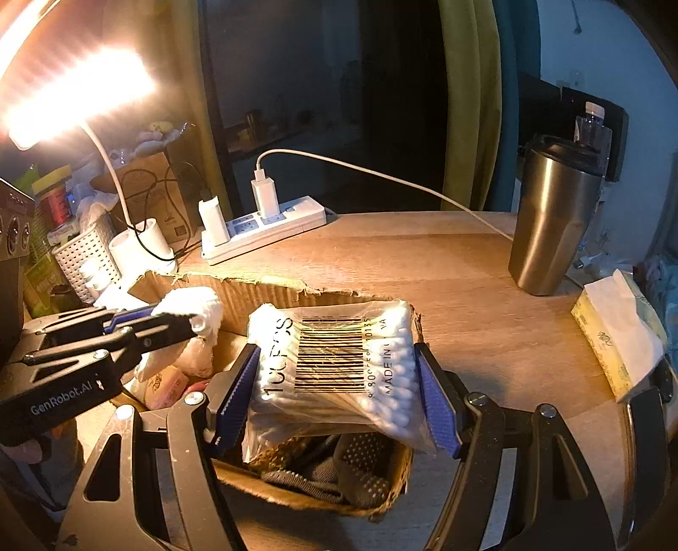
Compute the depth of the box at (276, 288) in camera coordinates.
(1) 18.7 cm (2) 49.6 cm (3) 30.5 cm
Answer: (1) 18.7 cm
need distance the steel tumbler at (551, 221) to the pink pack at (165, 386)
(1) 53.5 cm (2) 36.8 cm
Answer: (2) 36.8 cm
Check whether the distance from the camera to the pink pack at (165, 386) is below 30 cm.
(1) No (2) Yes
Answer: (2) Yes
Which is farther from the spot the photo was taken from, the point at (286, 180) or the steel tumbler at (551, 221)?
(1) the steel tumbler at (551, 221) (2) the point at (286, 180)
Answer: (2) the point at (286, 180)
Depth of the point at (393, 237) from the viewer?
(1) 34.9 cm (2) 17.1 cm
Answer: (1) 34.9 cm
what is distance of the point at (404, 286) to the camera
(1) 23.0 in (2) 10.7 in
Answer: (2) 10.7 in
